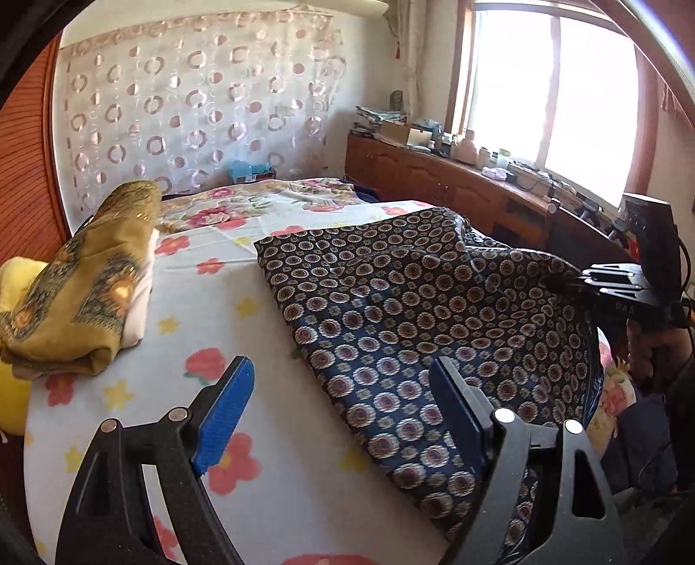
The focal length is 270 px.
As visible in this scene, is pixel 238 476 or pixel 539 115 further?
pixel 539 115

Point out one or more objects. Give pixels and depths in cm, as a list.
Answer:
- flowery bed sheet (208, 287): 25.1 cm
- curtain (195, 100): 127.9 cm

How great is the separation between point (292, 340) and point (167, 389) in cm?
10.7

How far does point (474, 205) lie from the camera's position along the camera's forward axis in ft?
4.188

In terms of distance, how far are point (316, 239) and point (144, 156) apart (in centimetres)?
190.4

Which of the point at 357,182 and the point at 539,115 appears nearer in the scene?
the point at 539,115

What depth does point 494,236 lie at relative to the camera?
1228 mm

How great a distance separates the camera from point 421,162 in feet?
4.923

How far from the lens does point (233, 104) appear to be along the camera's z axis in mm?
1439

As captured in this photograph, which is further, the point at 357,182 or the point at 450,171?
the point at 357,182

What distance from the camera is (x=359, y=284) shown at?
242 millimetres

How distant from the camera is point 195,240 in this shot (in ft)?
1.063

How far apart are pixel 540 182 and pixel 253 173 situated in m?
1.874

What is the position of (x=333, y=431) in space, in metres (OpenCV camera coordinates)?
(-0.005, 0.087, 0.153)

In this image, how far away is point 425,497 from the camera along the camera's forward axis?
0.350ft

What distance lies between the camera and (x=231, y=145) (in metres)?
1.630

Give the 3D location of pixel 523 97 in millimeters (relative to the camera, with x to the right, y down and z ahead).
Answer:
(1173, -1263, 1078)

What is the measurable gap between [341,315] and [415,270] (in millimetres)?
87
